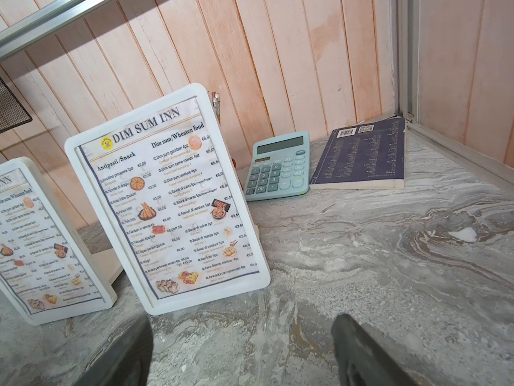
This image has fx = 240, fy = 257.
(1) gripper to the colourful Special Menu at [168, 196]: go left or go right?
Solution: left
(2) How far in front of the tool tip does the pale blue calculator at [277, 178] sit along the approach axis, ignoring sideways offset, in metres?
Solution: ~0.337 metres
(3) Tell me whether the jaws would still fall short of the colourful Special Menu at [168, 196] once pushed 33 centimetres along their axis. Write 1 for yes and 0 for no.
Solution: 0
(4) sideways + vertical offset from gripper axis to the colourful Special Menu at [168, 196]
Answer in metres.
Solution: 0.092 metres left, 0.039 metres down
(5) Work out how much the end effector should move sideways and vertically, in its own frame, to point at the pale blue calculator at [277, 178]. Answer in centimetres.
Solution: 5.3 centimetres right, 8.5 centimetres down
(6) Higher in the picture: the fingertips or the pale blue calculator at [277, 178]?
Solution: the pale blue calculator at [277, 178]
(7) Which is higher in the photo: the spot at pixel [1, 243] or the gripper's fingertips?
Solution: the spot at pixel [1, 243]
